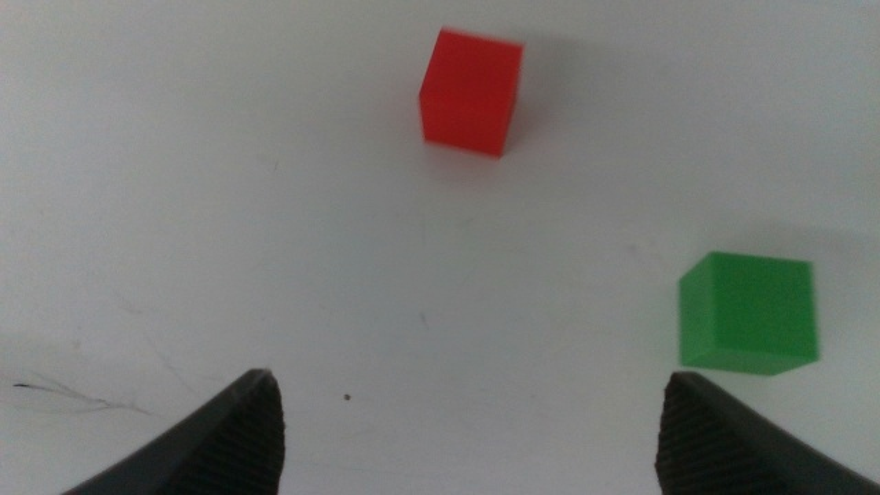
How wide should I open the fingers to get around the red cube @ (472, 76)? Maybe 5.1 centimeters.
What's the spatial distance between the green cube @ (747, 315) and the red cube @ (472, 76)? 18.9 centimeters
